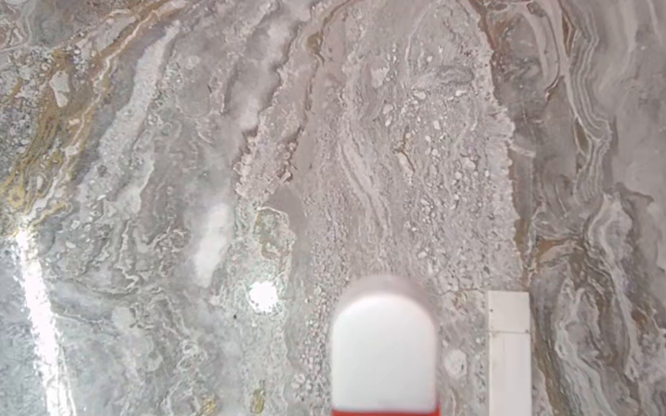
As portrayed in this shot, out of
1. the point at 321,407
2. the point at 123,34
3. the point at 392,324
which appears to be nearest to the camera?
the point at 392,324

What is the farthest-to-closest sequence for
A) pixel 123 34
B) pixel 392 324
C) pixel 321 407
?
pixel 123 34 → pixel 321 407 → pixel 392 324

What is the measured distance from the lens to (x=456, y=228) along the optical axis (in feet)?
0.78

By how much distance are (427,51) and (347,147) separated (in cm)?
5.9

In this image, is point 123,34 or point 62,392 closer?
point 62,392

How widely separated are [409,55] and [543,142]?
0.07m

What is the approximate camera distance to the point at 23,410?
0.742ft

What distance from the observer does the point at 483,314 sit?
0.23m

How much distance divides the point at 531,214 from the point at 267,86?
132 millimetres

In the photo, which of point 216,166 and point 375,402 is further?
point 216,166

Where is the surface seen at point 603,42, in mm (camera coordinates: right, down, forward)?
(135, -77, 251)

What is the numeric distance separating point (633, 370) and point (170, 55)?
24.3cm

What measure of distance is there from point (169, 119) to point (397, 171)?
104mm

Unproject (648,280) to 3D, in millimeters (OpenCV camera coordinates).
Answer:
(142, 30, 231)

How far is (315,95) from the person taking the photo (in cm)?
24.7

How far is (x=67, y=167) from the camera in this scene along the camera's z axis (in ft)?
0.80

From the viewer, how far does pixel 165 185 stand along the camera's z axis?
0.24m

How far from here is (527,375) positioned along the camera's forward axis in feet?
0.71

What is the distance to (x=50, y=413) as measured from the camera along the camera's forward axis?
226 millimetres

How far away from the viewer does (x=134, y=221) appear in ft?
0.78

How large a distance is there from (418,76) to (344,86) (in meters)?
0.04

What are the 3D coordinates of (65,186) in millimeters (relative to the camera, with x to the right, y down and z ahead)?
(-113, -10, 242)
